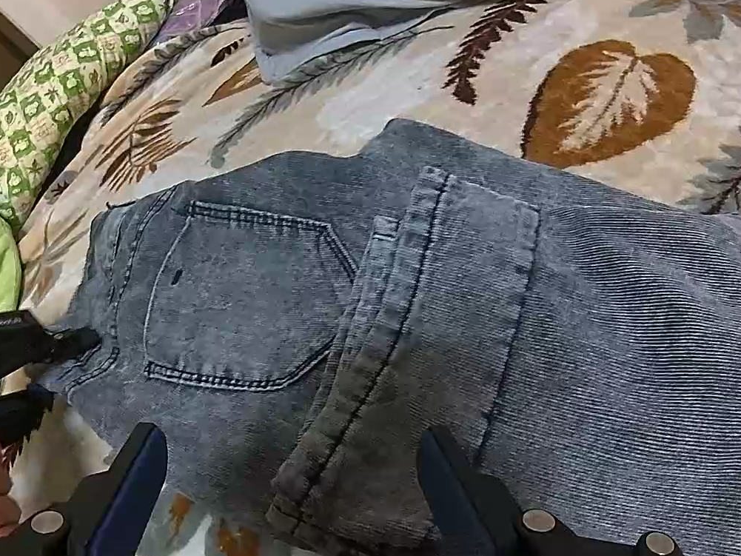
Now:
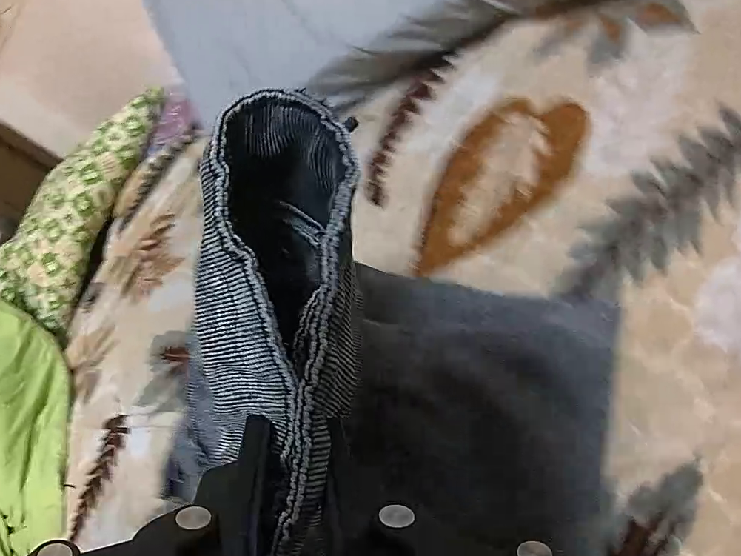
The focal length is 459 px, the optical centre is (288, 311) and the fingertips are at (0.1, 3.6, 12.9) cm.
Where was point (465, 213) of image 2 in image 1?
[573, 122]
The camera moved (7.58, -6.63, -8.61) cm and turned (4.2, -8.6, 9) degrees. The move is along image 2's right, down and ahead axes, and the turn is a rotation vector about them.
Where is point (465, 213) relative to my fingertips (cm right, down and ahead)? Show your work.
Match in image 1: (573, 122)
Lens distortion: too large to triangulate
Depth ≈ 30.2 cm
Right of the camera ≈ 12.5 cm
Down from the camera ≈ -6.9 cm
Offset = (right, down, depth) − fingertips = (12.5, -6.9, 30.2) − (0.1, 3.6, 12.9) = (12.4, -10.5, 17.3) cm
Between the fingers? no
